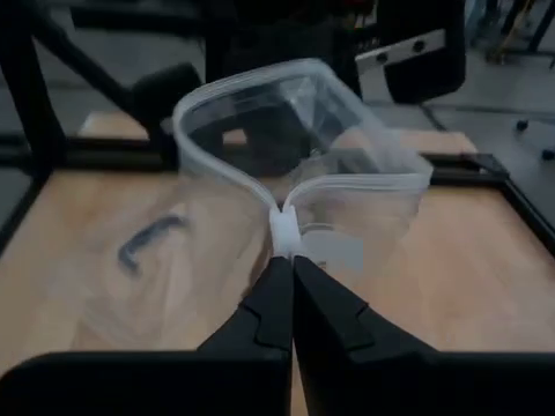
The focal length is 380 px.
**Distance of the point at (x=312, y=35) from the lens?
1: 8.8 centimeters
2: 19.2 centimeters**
2

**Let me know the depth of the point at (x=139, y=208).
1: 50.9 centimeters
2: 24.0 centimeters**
1

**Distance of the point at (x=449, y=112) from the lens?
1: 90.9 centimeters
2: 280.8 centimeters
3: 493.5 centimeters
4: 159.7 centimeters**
2

